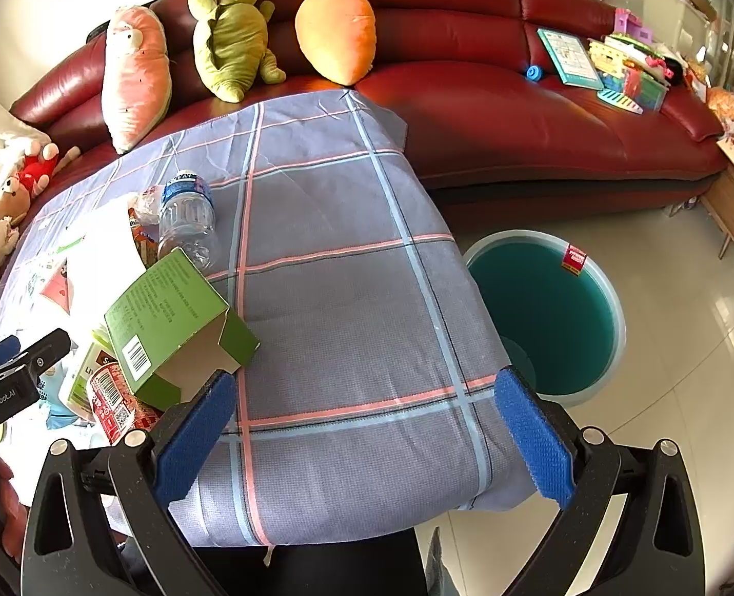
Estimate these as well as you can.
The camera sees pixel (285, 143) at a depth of 42 cm.
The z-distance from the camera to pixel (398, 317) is 26 cm.
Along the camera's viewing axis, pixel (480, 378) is 23 cm out.
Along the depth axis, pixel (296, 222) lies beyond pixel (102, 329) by 12 cm.
